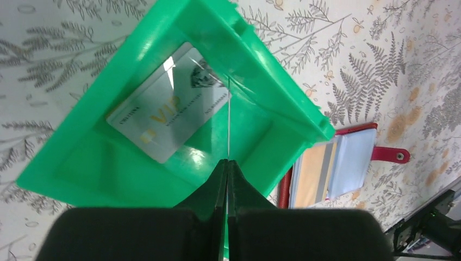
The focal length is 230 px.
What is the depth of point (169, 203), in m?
0.190
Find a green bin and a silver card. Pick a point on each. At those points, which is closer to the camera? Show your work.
Green bin: at (261, 70), depth ≈ 14.2 cm
Silver card: at (163, 117), depth ≈ 18.5 cm
Compare the depths: 14.2 < 18.5
Closer: green bin
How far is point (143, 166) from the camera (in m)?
0.187
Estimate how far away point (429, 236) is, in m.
0.492
